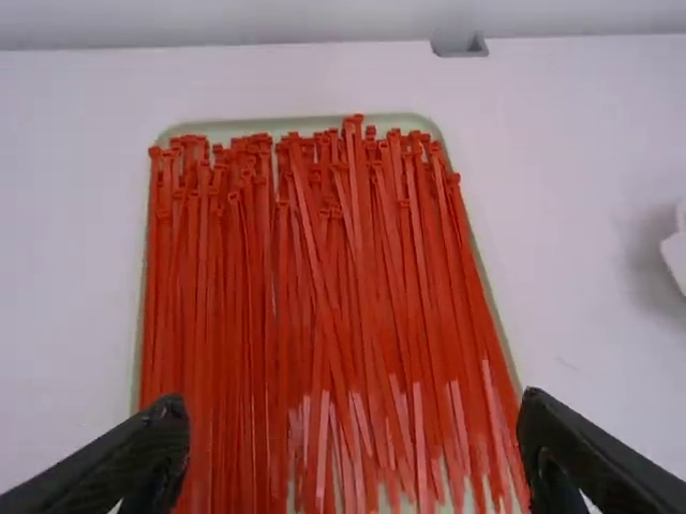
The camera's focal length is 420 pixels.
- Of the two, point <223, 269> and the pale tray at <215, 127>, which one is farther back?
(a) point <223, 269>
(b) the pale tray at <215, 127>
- (b) the pale tray at <215, 127>
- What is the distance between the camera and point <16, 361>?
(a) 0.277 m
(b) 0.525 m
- (a) 0.277 m
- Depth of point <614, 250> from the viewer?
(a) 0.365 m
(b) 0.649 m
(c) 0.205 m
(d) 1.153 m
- (a) 0.365 m
